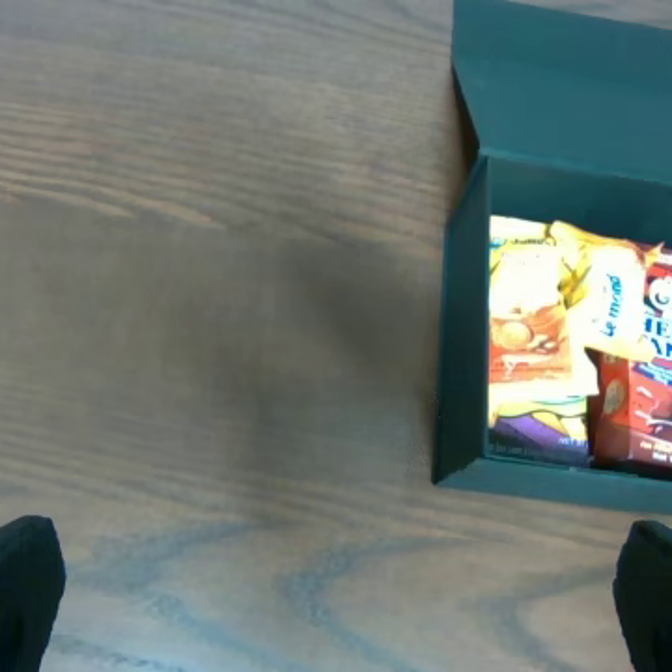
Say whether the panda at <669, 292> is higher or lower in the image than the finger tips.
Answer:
higher
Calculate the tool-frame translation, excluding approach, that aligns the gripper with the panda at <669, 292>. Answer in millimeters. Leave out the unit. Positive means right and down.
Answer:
(201, 64)
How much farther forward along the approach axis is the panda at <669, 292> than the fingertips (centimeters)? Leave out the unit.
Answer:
26.9
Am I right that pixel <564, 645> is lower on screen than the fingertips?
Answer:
yes
